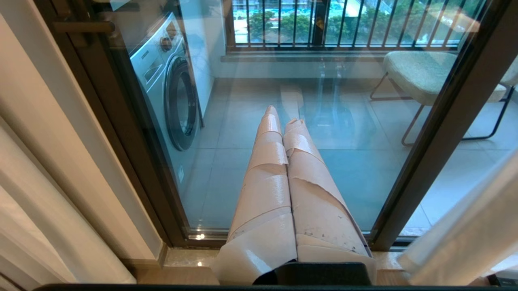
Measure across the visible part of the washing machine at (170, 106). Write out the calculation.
Actual size: about 15.0 cm
Edge pixels: (151, 113), (197, 97)
Size in the image = sqrt((197 - 151)^2 + (113 - 97)^2) = 49 px
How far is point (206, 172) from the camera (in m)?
1.006
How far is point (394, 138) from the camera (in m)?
0.862
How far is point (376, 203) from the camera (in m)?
1.090
